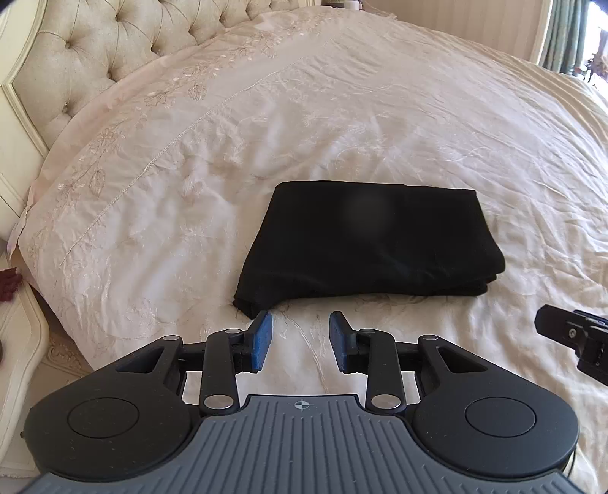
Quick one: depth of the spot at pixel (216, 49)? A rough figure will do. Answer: ~61 cm
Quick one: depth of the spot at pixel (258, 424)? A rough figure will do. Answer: ~5 cm
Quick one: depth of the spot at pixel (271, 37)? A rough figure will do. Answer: ~66 cm
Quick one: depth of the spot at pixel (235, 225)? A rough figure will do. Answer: ~40 cm
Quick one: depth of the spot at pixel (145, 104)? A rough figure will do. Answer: ~46 cm
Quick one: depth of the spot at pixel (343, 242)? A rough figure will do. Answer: ~34 cm
